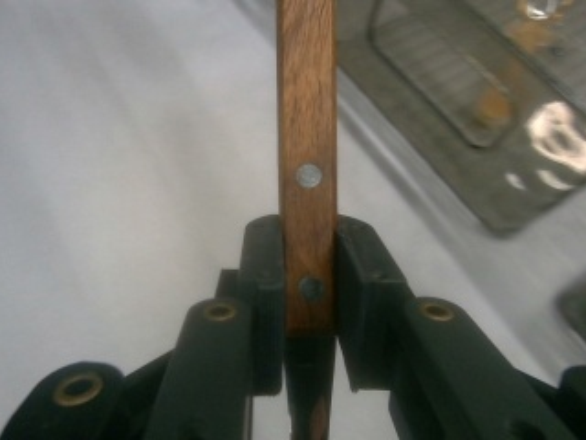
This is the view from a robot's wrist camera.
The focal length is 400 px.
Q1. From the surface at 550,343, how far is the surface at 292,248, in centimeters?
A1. 15.1 cm

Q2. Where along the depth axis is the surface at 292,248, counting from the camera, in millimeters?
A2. 88 mm

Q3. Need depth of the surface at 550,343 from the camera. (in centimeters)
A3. 17.8 cm

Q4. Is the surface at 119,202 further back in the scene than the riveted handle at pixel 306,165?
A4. yes

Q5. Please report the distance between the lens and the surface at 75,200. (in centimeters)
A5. 18.4 cm

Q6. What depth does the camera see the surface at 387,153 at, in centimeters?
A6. 21.5 cm

